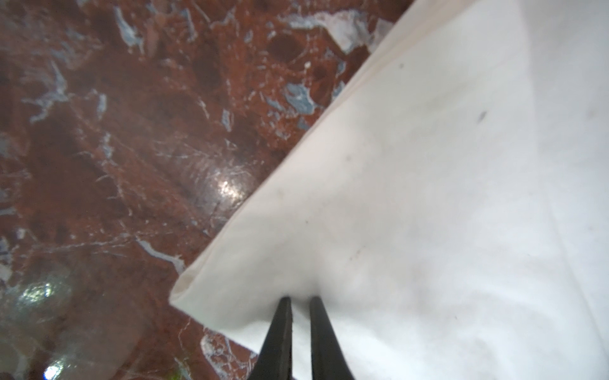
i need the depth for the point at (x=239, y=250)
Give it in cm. It's 8.7 cm away.
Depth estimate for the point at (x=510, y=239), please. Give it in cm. 8.0 cm.
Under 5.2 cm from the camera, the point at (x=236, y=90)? No
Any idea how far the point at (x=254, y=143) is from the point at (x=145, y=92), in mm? Roughly 39 mm in a straight line.
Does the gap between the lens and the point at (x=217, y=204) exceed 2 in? Yes
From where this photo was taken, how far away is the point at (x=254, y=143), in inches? Around 3.0 in.
